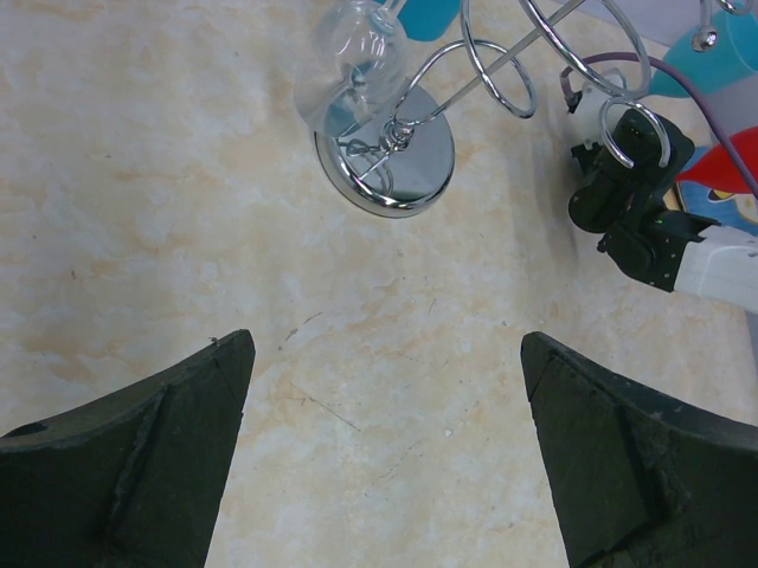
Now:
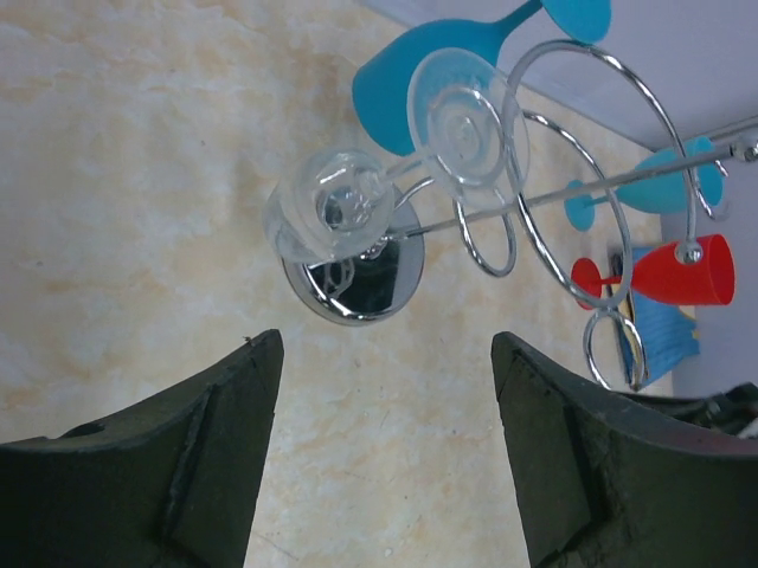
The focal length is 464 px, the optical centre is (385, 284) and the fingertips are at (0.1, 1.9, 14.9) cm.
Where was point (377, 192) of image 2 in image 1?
[388, 24]
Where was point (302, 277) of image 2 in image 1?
[338, 167]
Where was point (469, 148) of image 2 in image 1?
out of view
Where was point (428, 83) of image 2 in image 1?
out of view
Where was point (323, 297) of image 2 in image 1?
[360, 185]
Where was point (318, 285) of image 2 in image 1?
[354, 174]
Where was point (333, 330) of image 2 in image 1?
[373, 221]
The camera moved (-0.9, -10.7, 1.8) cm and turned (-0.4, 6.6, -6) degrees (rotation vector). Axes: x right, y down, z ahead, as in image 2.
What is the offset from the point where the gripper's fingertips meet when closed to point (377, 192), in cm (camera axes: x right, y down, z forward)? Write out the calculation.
Same point in image 1: (388, 24)
Lens distortion: small
With the camera's turn undone = (388, 24) rotated by (0.4, -6.6, 6) degrees = (362, 18)
Disparity in y = 18 - 192 = -174 px
Pixels from centre = 18 - 284 = -266 px
Depth = (focal length × move down - pixels from centre × move ahead) / disparity = (464 × (-10.7) - (-266) × 1.8) / (-174) = (-4964.8 - (-478.8)) / (-174) = -4486 / (-174) = 25.8 cm
Right of the camera = (x - centre x) × depth / focal length = (377 - 385) × 25.8 / 464 = -0.4 cm
Down from the camera = (y - centre y) × depth / focal length = (192 - 284) × 25.8 / 464 = -5.1 cm
Offset = (right, down, depth) - fingertips = (-0.4, -5.1, 25.8) - (0.1, 1.9, 14.9) = (-0.5, -7.0, 10.9) cm
Would the fingertips close on that exact spot? no
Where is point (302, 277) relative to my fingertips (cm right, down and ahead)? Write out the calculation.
Same point in image 1: (338, 167)
Lens distortion: small
With the camera's turn undone = (338, 167) rotated by (0.4, -6.6, 6) degrees = (296, 154)
Disparity in y = 154 - 277 = -123 px
Pixels from centre = 154 - 284 = -130 px
Depth = (focal length × move down - pixels from centre × move ahead) / disparity = (464 × (-10.7) - (-130) × 1.8) / (-123) = (-4964.8 - (-234)) / (-123) = -4730.8 / (-123) = 38.5 cm
Right of the camera = (x - centre x) × depth / focal length = (302 - 385) × 38.5 / 464 = -6.9 cm
Down from the camera = (y - centre y) × depth / focal length = (277 - 284) × 38.5 / 464 = -0.6 cm
Offset = (right, down, depth) - fingertips = (-6.9, -0.6, 38.5) - (0.1, 1.9, 14.9) = (-7.0, -2.5, 23.6) cm
Would the fingertips close on that exact spot? no
